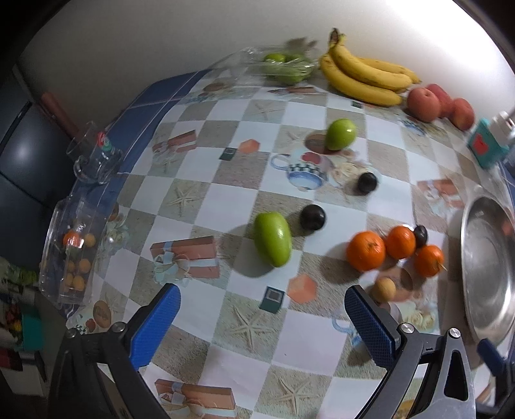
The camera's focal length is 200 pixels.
(1) Roughly how long would you say the green fruit located at 272,236 is in cm? No need to be exact.
Solution: 5
(2) What's the minimum gripper opening that fits around the matte dark round fruit located at 312,216 in cm? No need to be exact.
Solution: 3
(3) I'm about to grab the green fruit located at 272,236. How wide is it in cm? No need to be exact.
Solution: 4
(4) In this picture, how far from the camera is the matte dark round fruit located at 312,216 in cm? No need to be exact.
Solution: 20
